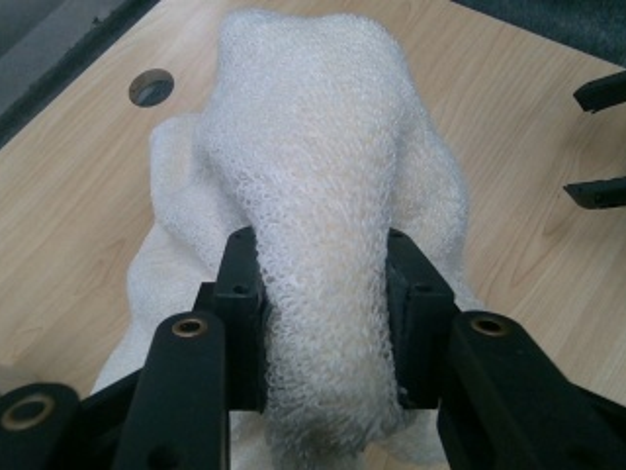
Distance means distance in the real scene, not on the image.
What is the Euclidean distance between point (441,396) and point (443,198)? Tell me briefly. Somewhere around 5.3 centimeters.
Along the viewing direction, how far away is point (421,206)? Tell me briefly. Somewhere near 11.3 centimeters.
State how much farther from the camera point (192,251) is than point (200,435). Tell me briefly. It's 9.5 centimeters deeper.
